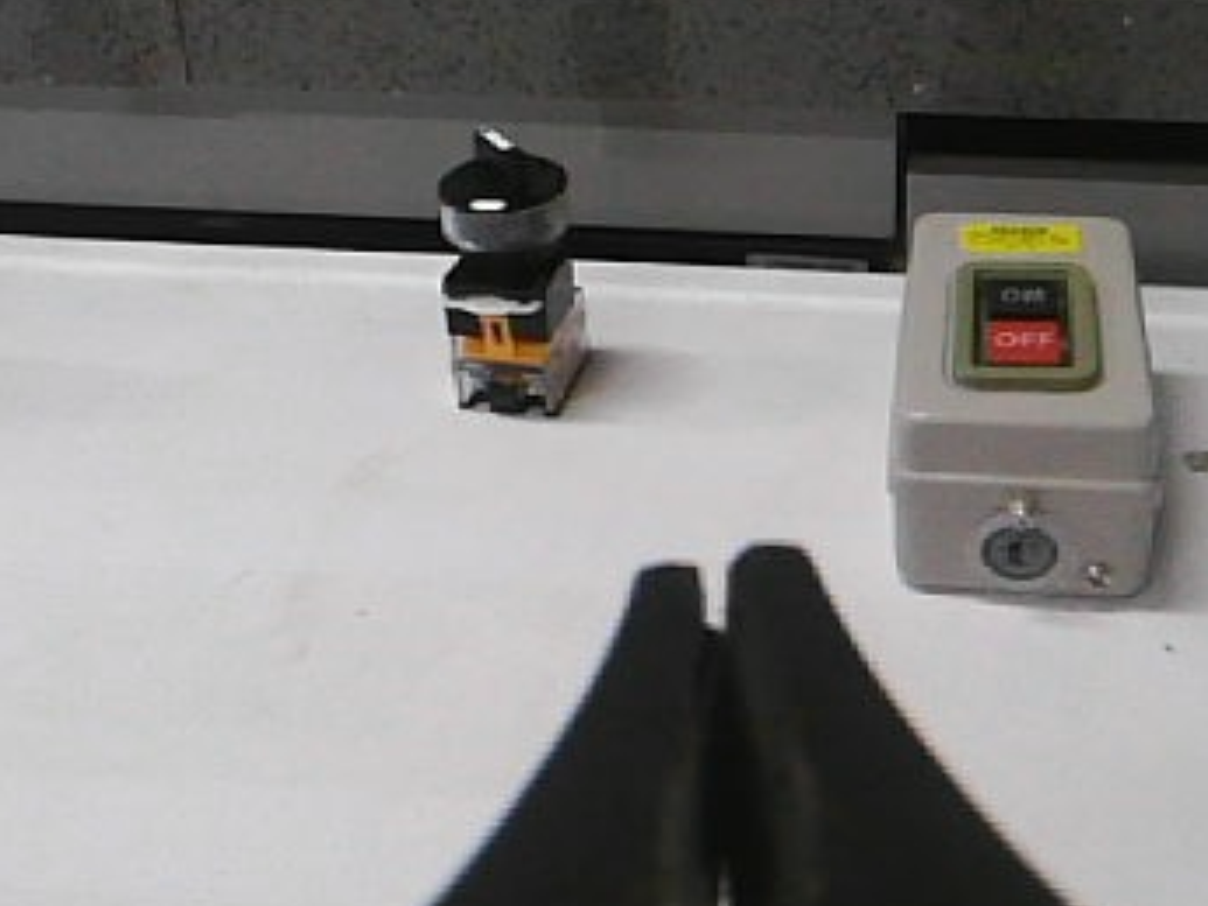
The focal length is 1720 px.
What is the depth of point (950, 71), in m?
0.493
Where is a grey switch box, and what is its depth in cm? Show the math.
Location: (1024, 442)
Opposite edges: (894, 405), (1153, 405)
Size in the image = 1153 - 894 = 259 px
Actual size ≈ 5.6 cm
Distance from the camera = focal length × actual size / size in the image = 1720 × 5.6 / 259 = 37.2 cm
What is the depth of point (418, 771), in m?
0.356
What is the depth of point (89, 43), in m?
0.539
